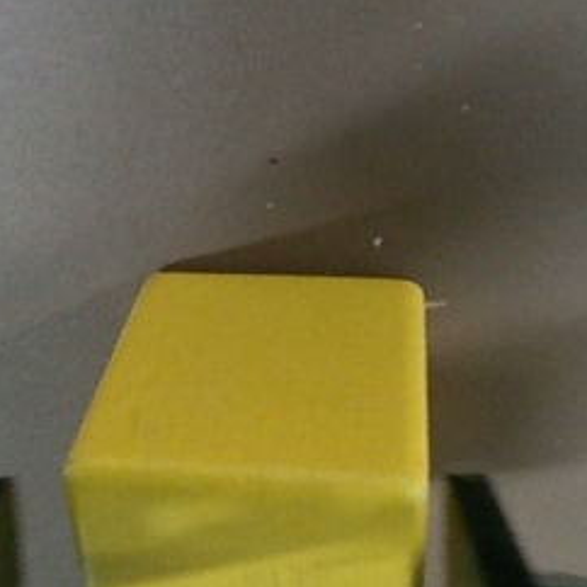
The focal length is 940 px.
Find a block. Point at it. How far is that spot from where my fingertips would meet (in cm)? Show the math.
Where the fingertips would meet: at (230, 512), depth ≈ 16.4 cm
Block: at (246, 471), depth ≈ 13.9 cm
Ahead = object depth − fingertip depth = 13.9 − 16.4 = -2.5 cm
Right of the fingertips ≈ 0.4 cm
Down from the fingertips ≈ -1.5 cm
Distance = √(ahead² + right² + down²) = √((-2.5)² + 0.4² + (-1.5)²) = 2.9 cm
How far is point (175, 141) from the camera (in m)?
0.167
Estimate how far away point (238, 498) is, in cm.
13.9
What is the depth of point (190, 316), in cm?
16.9
